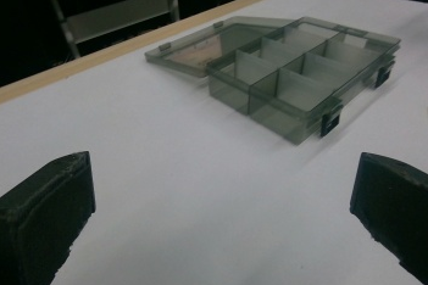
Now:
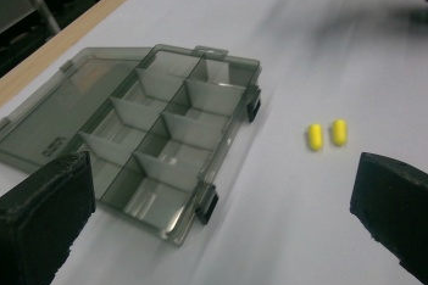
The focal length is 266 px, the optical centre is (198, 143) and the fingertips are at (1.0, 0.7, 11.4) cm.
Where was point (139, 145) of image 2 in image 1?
[285, 65]
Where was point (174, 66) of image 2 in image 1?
[316, 32]
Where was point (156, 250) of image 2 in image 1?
[275, 143]
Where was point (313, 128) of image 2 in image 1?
out of view
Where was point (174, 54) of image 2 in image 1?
[316, 26]
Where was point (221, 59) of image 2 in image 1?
[360, 35]
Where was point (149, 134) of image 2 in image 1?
[293, 62]
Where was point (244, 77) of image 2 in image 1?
[380, 49]
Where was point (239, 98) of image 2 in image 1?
[376, 57]
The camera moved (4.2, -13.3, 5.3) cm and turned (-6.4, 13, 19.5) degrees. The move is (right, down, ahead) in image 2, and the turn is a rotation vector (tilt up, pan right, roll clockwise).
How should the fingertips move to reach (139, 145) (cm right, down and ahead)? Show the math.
Same point in image 1: (285, 65)
Lens distortion: small
Without the rotation = (285, 65) rotated by (6.4, -13, -19.5) degrees = (189, 20)
Shift in y = 20 - 145 = -125 px
Pixels from centre = 20 - 143 = -123 px
Depth = (focal length · move down - pixels from centre · move ahead) / shift = (266 · (-13.3) - (-123) · 5.3) / (-125) = (-3537.8 - (-651.9)) / (-125) = -2885.9 / (-125) = 23.1 cm
Right of the camera = (x - centre x) · depth / focal length = (139 - 198) · 23.1 / 266 = -5.1 cm
Down from the camera = (y - centre y) · depth / focal length = (145 - 143) · 23.1 / 266 = 0.2 cm
From the fingertips = (right, down, depth) - fingertips = (-5.1, 0.2, 23.1) - (1.0, 0.7, 11.4) = (-6.1, -0.5, 11.7) cm
Would closing now pinch that exact spot? no
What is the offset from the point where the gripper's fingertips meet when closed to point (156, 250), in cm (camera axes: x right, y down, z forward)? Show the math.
Same point in image 1: (275, 143)
Lens distortion: small
Without the rotation = (275, 143) rotated by (6.4, -13, -19.5) degrees = (205, 99)
Shift in y = 99 - 250 = -151 px
Pixels from centre = 99 - 143 = -44 px
Depth = (focal length · move down - pixels from centre · move ahead) / shift = (266 · (-13.3) - (-44) · 5.3) / (-151) = (-3537.8 - (-233.2)) / (-151) = -3304.6 / (-151) = 21.9 cm
Right of the camera = (x - centre x) · depth / focal length = (156 - 198) · 21.9 / 266 = -3.5 cm
Down from the camera = (y - centre y) · depth / focal length = (250 - 143) · 21.9 / 266 = 8.8 cm
From the fingertips = (right, down, depth) - fingertips = (-3.5, 8.8, 21.9) - (1.0, 0.7, 11.4) = (-4.5, 8.1, 10.5) cm
Would closing now pinch that exact spot? no
